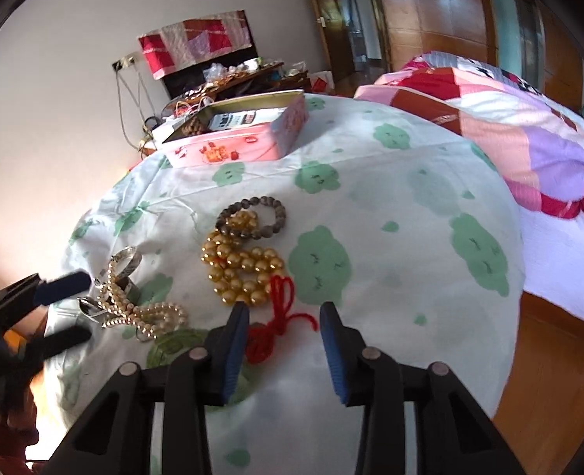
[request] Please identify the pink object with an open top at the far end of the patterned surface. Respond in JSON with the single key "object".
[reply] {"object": "box"}
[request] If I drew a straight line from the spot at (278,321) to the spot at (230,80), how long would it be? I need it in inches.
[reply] It's about 60 inches.
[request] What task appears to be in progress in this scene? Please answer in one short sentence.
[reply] A gripper appears to be picking up jewellery and other small items from a patterned surface.
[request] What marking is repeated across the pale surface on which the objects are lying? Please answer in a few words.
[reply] Green floral shapes
